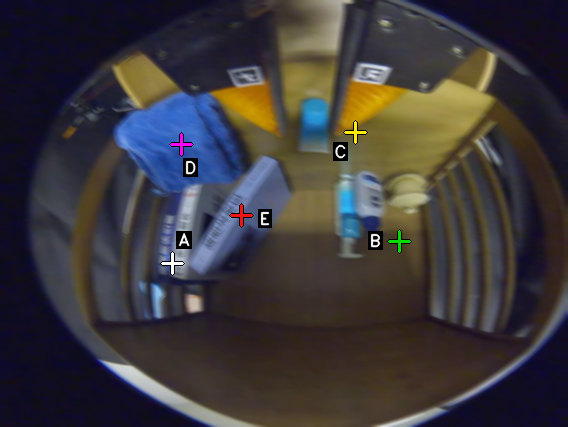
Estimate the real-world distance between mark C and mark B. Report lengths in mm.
301 mm
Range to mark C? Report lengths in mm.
240 mm
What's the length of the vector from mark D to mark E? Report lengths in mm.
159 mm
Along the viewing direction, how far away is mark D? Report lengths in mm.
204 mm
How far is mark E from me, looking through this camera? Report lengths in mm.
314 mm
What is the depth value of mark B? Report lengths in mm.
381 mm
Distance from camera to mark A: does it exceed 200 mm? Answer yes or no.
yes
